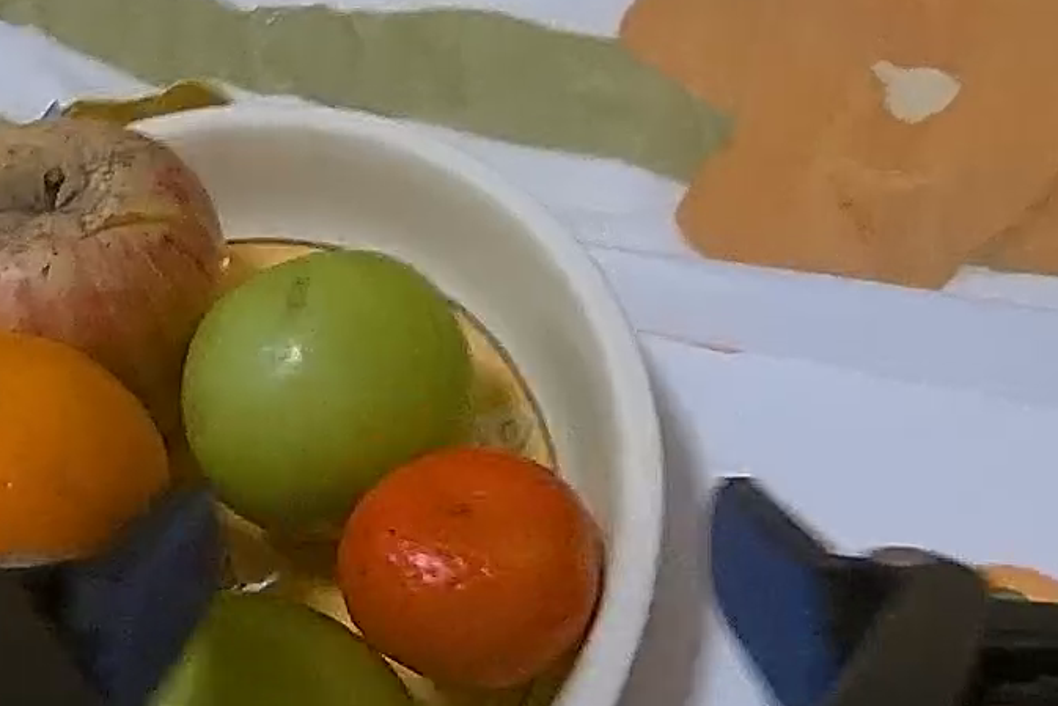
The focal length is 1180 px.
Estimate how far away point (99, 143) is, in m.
0.226
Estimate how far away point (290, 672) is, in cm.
15.4
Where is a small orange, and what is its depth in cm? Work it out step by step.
Position in the image: (466, 558)
Edge pixels: (345, 529), (595, 604)
Span in pixels = √((595 − 345)² + (604 − 529)²) = 261 px
Real span ≈ 4.0 cm
Depth = focal length × real span / span in pixels = 1180 × 4.0 / 261 = 18.1 cm
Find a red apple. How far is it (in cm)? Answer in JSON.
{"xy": [73, 231], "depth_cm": 20.5}
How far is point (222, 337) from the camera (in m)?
0.200
